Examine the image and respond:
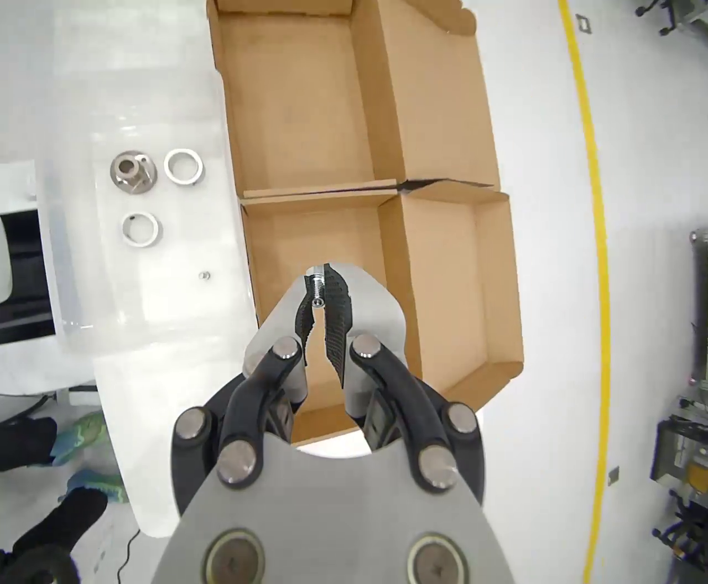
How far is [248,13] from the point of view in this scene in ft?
1.217

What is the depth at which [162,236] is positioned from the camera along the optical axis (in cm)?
36.2

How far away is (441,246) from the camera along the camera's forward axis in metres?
0.422

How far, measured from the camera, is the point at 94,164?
34.1cm

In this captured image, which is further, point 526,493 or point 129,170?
point 526,493

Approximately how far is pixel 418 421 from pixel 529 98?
1923 mm

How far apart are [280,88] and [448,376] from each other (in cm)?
51.7

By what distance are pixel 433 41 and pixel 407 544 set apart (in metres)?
0.640

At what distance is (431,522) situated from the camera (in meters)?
0.049

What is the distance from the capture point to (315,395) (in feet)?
1.357

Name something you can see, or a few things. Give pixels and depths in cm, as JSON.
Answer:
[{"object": "small threaded bolt", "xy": [316, 288], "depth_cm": 12.5}, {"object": "metal flange", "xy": [131, 171], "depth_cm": 33.7}, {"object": "tiny screw", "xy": [204, 274], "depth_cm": 37.4}]

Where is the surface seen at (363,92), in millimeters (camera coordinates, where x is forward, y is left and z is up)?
(418, -39, 307)

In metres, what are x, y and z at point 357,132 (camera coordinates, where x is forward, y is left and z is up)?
(0.420, -0.029, 0.241)

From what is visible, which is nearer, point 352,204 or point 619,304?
point 352,204

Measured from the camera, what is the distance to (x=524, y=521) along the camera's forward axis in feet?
4.696

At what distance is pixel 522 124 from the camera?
133.1 cm

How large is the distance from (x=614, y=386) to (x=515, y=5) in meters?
2.346

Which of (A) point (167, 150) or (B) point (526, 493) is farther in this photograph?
(B) point (526, 493)
